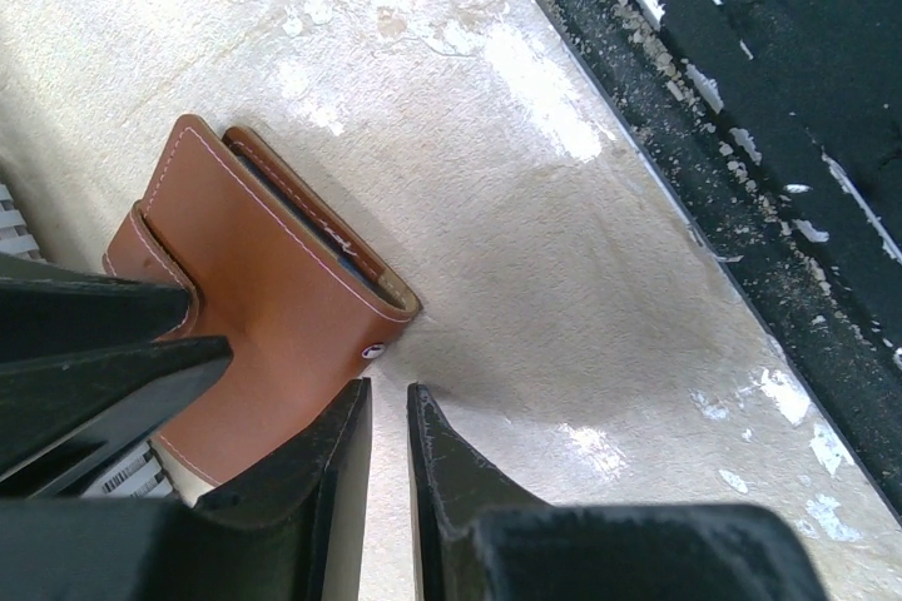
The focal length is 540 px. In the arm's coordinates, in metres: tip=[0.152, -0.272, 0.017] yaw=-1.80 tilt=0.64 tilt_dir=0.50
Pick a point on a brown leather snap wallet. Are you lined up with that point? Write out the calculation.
Brown leather snap wallet: pixel (229, 232)
Where the gripper would land if lowered straight down: (402, 379)
Offset right in the image ~ -0.044 m
Offset up in the image ~ 0.042 m
Image right, in the arm's axes = (cos(yaw), sin(yaw)) = (cos(-1.80), sin(-1.80)) = (-0.227, -0.974)
Image up, in the arm's axes = (-sin(yaw), cos(yaw)) = (0.974, -0.227)
Move = offset right * image right + offset up * image up = -0.044 * (-0.227, -0.974) + 0.042 * (0.974, -0.227) = (0.051, 0.033) m
Target = tip + move = (0.152, -0.272) + (0.051, 0.033) = (0.203, -0.239) m
Length of the move = sqrt(0.051**2 + 0.033**2) = 0.061 m
Lined up (within 0.02 m)? 0.061 >= 0.02, so no
